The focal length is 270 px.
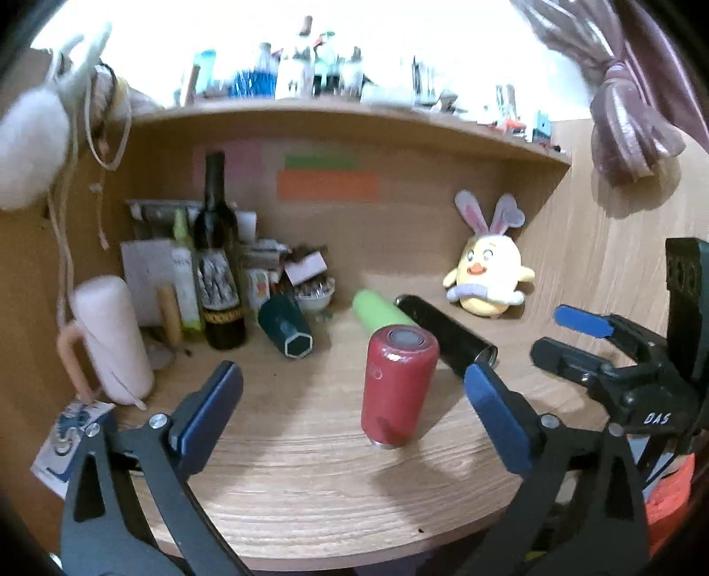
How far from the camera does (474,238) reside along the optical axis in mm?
550

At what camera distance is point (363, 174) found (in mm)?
519

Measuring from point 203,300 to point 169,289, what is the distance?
72mm

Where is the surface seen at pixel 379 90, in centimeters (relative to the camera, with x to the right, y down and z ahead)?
(2.9, -23.2, 25.9)

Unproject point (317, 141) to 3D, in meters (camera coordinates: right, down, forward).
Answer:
(-0.072, -0.285, 0.475)

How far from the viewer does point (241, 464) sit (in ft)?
0.68

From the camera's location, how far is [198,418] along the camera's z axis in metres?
0.07

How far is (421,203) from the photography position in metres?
0.56

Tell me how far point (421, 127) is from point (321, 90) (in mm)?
158

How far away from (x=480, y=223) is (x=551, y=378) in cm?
36.7

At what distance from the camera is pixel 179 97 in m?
0.26

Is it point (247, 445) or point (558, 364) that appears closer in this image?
point (558, 364)

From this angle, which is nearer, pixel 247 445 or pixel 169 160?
pixel 247 445

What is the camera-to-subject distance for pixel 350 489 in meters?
0.20

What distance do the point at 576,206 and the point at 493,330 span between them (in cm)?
30.1

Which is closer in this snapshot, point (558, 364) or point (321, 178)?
point (558, 364)

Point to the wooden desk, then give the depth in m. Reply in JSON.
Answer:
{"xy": [310, 488], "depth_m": 0.196}

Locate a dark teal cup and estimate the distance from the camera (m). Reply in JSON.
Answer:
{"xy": [286, 330], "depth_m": 0.373}

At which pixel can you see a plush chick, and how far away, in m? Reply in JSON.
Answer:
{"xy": [488, 279], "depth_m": 0.496}

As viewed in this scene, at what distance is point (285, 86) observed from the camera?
0.28 m

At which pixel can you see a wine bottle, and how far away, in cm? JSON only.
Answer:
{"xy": [220, 275], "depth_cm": 34.2}

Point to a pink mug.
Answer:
(111, 341)

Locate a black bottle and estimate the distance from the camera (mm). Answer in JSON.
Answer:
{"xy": [448, 332], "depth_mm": 376}
